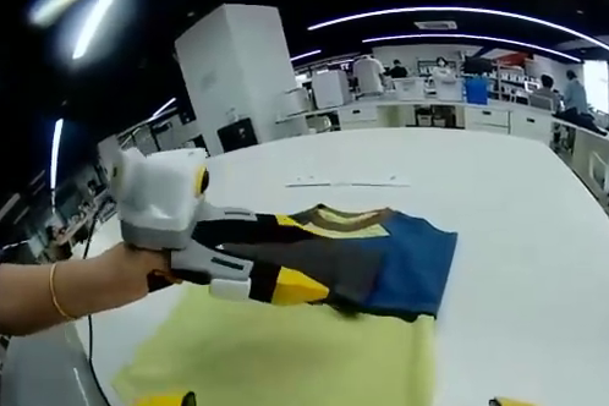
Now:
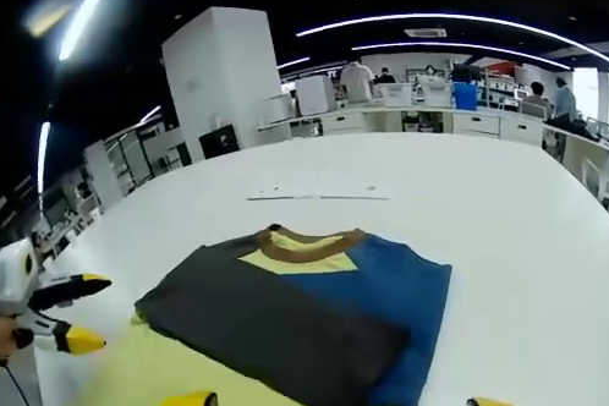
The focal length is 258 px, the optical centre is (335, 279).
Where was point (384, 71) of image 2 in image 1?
[396, 63]
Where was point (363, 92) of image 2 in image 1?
[376, 85]
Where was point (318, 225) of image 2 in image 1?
[355, 205]
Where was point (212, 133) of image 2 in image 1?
[230, 126]
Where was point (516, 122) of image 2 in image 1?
[525, 116]
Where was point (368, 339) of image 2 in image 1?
[402, 276]
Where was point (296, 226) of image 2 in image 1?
[337, 206]
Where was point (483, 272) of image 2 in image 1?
[481, 238]
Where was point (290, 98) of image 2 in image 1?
[305, 91]
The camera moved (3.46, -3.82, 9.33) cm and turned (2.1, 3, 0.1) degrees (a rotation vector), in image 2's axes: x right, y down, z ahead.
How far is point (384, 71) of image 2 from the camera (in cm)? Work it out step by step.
In image 1: (396, 63)
Lens distortion: too large to triangulate
Estimated depth ~ 448.5 cm
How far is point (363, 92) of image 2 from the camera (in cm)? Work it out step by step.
In image 1: (376, 85)
Lens distortion: too large to triangulate
Estimated depth ~ 338.9 cm
